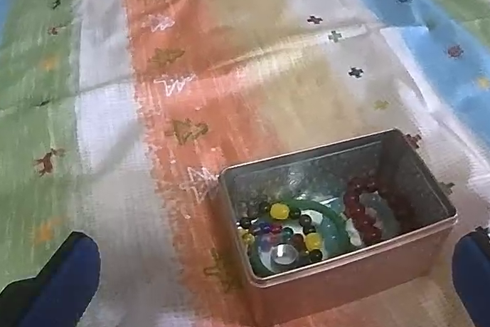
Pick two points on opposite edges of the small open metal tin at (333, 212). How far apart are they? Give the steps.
True span ≈ 11.2 cm
Edge pixels: (315, 147), (359, 299)
Span in the image = √((359 - 315)² + (299 - 147)²) = 158 px
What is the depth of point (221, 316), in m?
0.272
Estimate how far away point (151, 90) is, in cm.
43.2
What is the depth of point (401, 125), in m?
0.407
